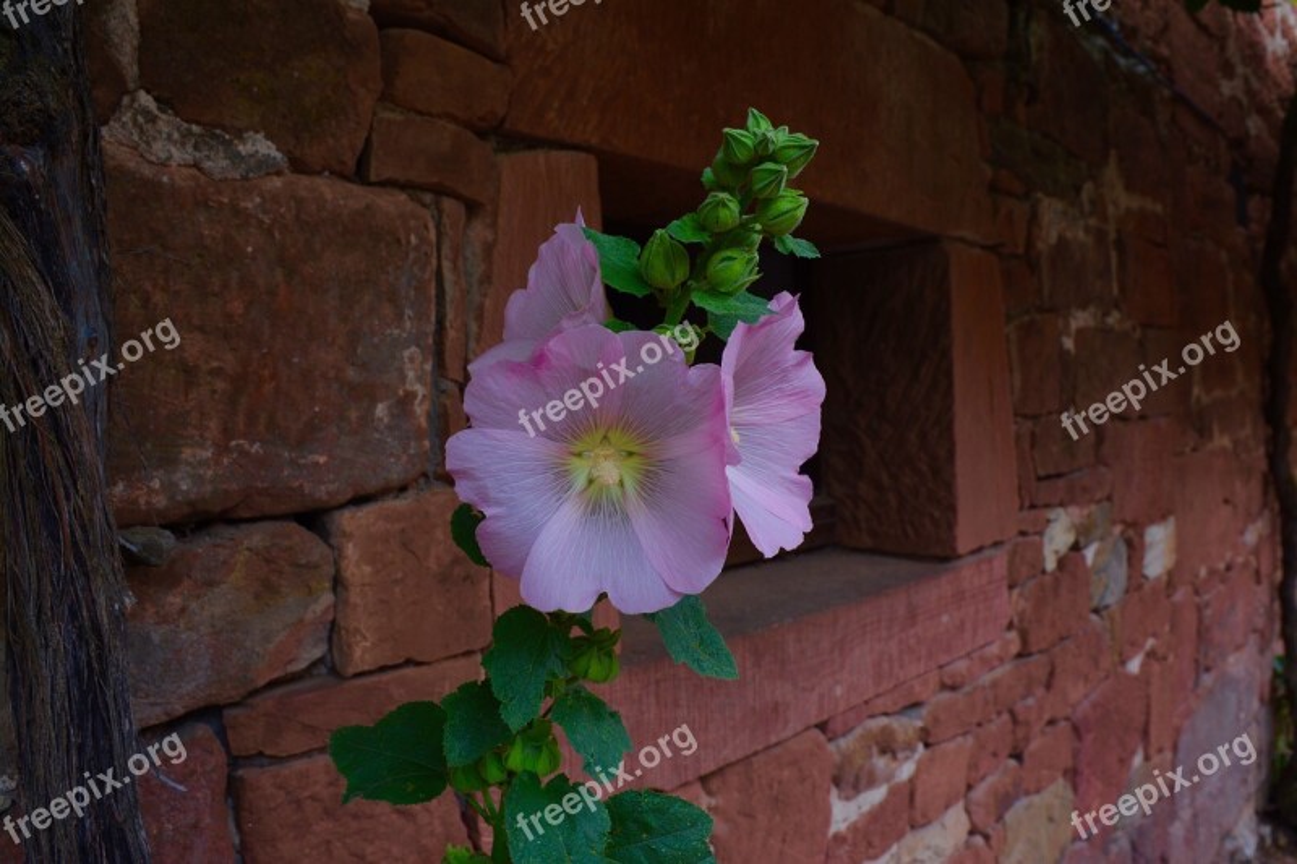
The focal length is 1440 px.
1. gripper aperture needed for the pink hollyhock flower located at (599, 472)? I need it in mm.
93
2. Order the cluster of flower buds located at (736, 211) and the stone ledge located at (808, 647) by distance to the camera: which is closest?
cluster of flower buds
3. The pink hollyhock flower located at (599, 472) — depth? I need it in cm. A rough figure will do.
48
